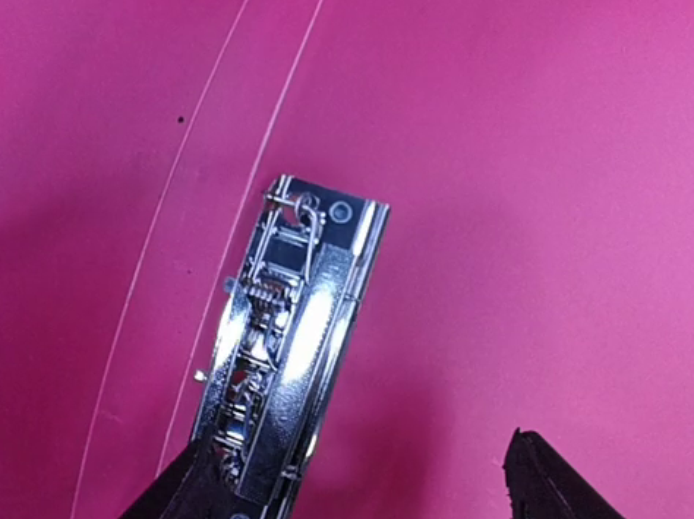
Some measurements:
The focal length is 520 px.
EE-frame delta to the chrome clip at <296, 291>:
left: 1.6cm, then up: 1.5cm, then forward: 3.8cm
